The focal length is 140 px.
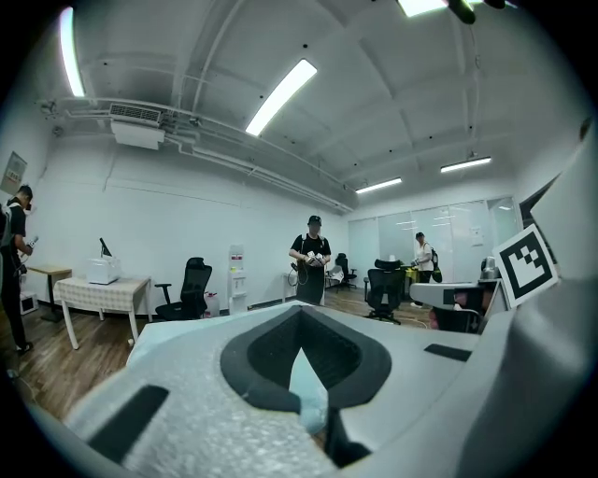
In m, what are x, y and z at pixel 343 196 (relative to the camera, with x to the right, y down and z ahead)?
(1.553, -1.464, 4.785)

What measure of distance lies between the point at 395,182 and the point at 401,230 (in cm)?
155.3

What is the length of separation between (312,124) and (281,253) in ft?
9.431

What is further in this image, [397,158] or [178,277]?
[397,158]

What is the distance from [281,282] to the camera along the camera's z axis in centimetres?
319.8

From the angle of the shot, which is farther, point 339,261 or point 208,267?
point 339,261

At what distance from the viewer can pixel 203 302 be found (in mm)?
1519

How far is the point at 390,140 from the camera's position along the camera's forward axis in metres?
2.569

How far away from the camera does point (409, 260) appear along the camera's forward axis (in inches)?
132.52

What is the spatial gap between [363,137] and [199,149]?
3273 mm

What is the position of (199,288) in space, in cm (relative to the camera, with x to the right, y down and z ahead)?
(-132.1, 66.7, 158.3)

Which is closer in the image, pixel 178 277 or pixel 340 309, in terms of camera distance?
pixel 178 277

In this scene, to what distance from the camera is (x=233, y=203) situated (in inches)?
102.08

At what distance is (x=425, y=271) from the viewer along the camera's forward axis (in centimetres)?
231.2

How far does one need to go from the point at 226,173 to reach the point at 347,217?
4.200 metres

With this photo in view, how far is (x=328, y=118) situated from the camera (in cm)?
221.9

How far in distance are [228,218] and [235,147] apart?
4.560ft

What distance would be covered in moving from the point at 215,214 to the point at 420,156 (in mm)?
5130

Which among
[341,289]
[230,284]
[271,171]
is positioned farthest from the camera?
[341,289]

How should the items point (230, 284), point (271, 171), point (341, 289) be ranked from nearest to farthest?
point (230, 284) < point (271, 171) < point (341, 289)

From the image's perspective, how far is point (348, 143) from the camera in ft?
9.445

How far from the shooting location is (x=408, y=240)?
11.341ft

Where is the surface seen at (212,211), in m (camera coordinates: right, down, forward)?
(-1.584, -0.479, 2.319)
